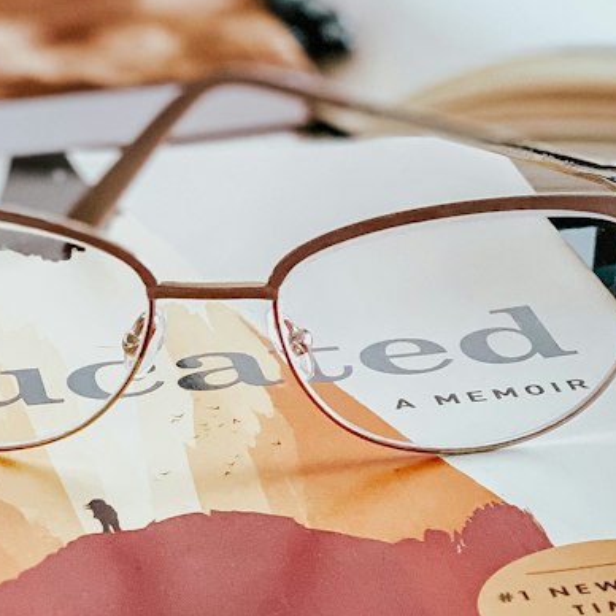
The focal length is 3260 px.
How far is the eyeglass nose bridge located at (x=202, y=297) to the eyeglasses located at (x=97, y=304), in mm? Just the number.
22

Find the distance between the eyeglasses and the camera. Report lengths in mm. Just the number.
480

How big is the eyeglass nose bridge along its longest side, in mm? Just the number.
22

